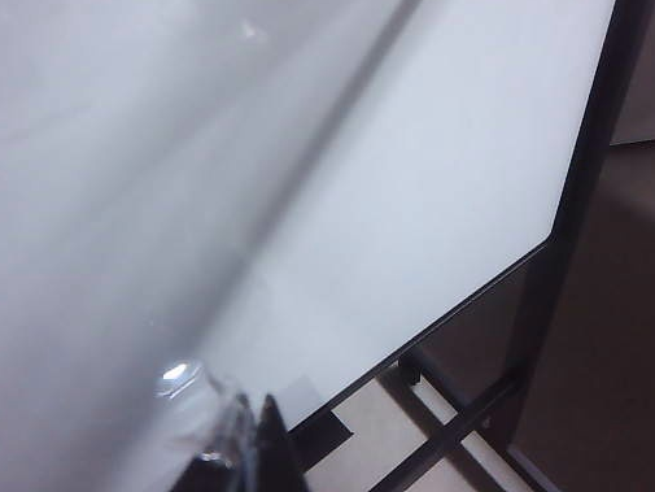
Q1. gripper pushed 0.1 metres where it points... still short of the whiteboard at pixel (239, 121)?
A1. Yes

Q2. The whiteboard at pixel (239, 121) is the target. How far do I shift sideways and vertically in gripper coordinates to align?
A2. 0.028 metres left / 0.038 metres down

